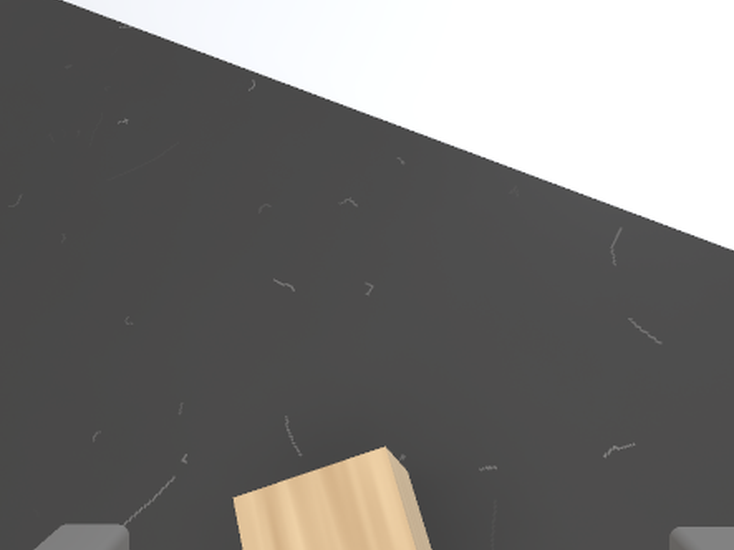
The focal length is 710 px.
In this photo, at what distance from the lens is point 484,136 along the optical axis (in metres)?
0.26

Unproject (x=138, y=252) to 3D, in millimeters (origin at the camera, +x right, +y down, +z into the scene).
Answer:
(-87, -9, 270)

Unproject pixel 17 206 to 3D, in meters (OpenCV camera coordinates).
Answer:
(-0.143, -0.028, 0.290)

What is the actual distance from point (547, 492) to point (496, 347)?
0.151 ft

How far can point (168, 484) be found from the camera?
232mm

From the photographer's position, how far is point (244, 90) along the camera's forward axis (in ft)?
0.96

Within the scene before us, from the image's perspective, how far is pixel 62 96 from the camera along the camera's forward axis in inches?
12.22

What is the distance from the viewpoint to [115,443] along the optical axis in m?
0.24

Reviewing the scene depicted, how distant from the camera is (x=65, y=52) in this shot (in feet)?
1.05

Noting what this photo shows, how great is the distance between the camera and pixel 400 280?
245 mm

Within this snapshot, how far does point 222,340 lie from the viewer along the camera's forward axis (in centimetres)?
24.9

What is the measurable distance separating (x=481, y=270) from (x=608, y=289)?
0.134ft

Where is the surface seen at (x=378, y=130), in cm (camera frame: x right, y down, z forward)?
(0.4, -5.6, 27.2)

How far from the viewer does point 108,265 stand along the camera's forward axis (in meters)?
0.27
